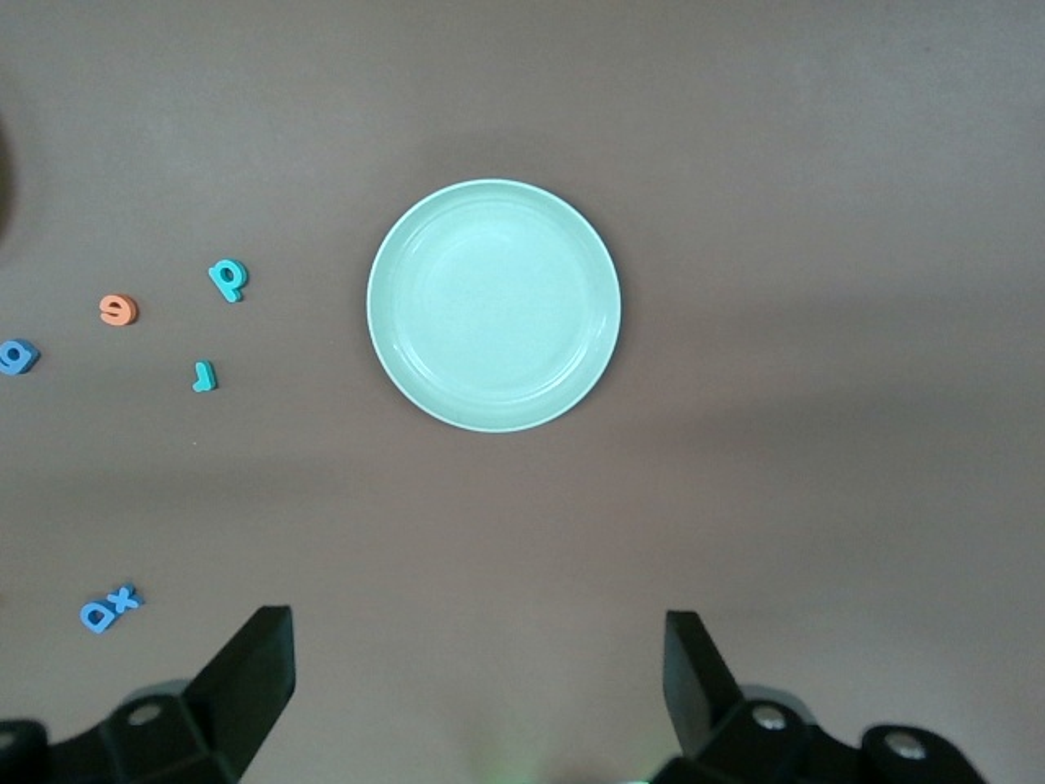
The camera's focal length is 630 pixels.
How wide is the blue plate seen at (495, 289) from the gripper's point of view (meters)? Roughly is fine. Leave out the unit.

0.20

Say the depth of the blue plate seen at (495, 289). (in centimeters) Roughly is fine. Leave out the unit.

51

